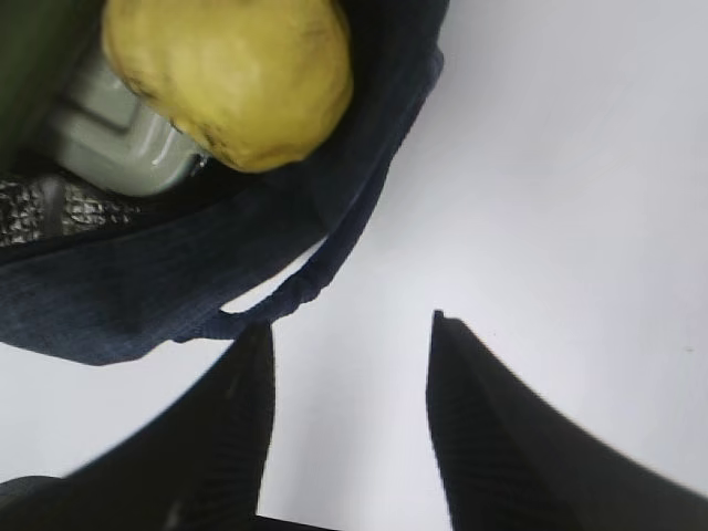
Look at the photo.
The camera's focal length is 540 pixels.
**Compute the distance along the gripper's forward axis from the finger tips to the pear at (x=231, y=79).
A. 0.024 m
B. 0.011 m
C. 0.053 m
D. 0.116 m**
C.

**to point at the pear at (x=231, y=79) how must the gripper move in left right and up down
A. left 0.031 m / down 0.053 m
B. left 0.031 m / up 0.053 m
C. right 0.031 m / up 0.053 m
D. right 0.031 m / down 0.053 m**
B.

